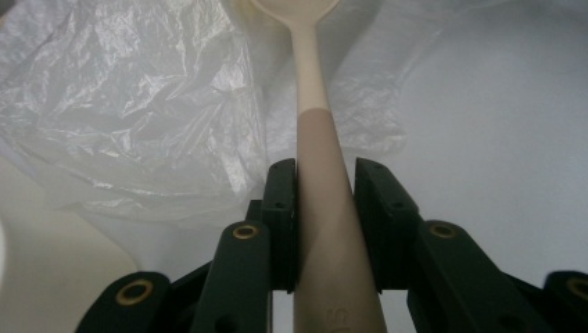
1. Measure the handle near 326,208 to the point at 241,118, straight line.
(A) 74mm
(B) 130mm
B
2. Give me the range from the camera to the handle near 326,208.
(A) 83mm
(B) 301mm
(C) 158mm
(D) 575mm
A
3. Checking: how far is the point at 241,118 from my camera right now?
(A) 198mm
(B) 353mm
(C) 631mm
(D) 1128mm
A
4. What is the direct line distance between the point at 519,258 and the point at 14,257?
(A) 233mm
(B) 385mm
(C) 86mm
(D) 141mm
A
